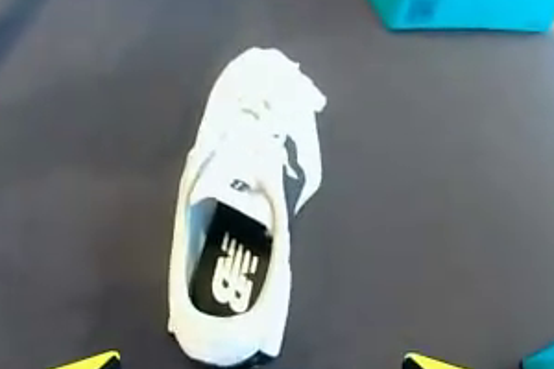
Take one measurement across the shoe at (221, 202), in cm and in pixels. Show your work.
Real size ≈ 7.3 cm
Endpoints: (179, 193), (290, 219)
Size in the image = √((290 − 179)² + (219 − 193)²) = 114 px
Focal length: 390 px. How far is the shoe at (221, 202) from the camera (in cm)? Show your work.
Depth = focal length × real size / size in the image = 390 × 7.3 / 114 = 25.0 cm
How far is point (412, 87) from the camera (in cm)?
39.9
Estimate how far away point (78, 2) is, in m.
0.476
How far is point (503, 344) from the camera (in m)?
0.299
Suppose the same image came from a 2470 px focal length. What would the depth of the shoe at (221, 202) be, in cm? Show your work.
Depth = focal length × real size / size in the image = 2470 × 7.3 / 114 = 158.2 cm
